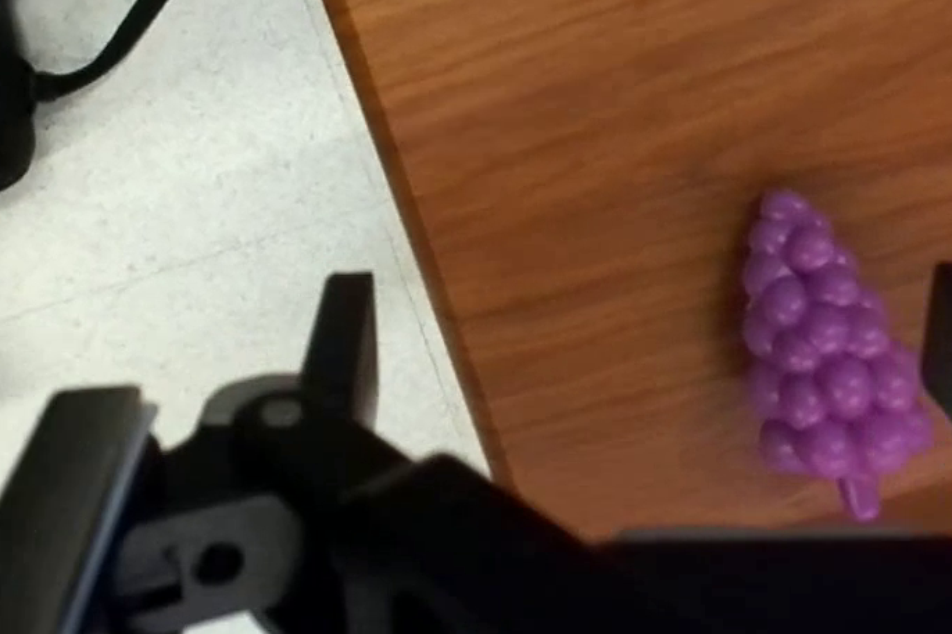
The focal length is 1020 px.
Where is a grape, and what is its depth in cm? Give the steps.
Position in the image: (829, 341)
Edge pixels: (750, 366), (898, 342)
Size in pixels = sqrt((898 - 750)^2 + (366 - 342)^2) = 150 px
True size: about 3.7 cm
Depth = focal length * true size / size in pixels = 1020 * 3.7 / 150 = 25.2 cm
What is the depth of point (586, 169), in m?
0.273
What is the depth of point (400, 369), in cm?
107.2
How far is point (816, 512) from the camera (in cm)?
29.6
